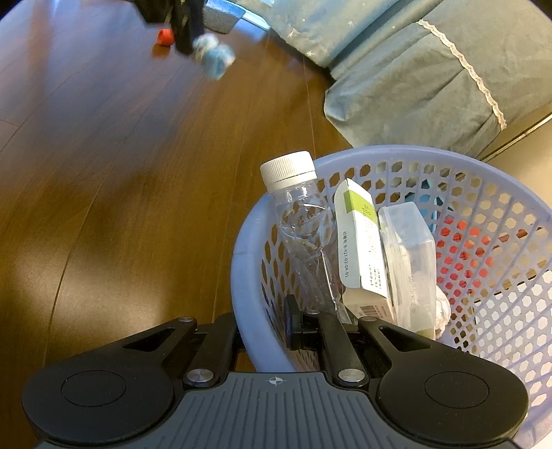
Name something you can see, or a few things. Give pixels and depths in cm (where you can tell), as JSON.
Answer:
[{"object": "bottle", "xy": [300, 221], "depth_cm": 11.5}, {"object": "carton", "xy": [362, 245]}, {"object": "mask", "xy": [212, 57]}]

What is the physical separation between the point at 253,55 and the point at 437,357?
0.69 metres

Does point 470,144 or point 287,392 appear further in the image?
point 470,144

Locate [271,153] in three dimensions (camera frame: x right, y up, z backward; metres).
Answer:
(0.004, 0.138, -0.343)

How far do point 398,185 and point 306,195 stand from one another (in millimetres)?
90

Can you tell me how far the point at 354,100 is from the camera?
0.47m

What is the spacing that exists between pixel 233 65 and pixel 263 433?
571 mm

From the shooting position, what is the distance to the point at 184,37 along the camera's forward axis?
0.15 metres

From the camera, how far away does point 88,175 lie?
18.6 cm

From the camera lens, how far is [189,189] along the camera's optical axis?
0.24 metres

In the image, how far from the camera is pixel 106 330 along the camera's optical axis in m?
0.15

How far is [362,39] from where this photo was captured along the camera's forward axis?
485 mm

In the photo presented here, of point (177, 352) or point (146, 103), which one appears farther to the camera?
point (146, 103)

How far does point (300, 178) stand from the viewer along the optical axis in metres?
0.12

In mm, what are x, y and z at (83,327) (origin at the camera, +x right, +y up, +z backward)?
(-131, -54, -141)

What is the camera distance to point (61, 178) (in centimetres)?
16.9

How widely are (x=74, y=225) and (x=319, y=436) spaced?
217mm

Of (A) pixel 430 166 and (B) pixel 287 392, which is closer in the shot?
(B) pixel 287 392
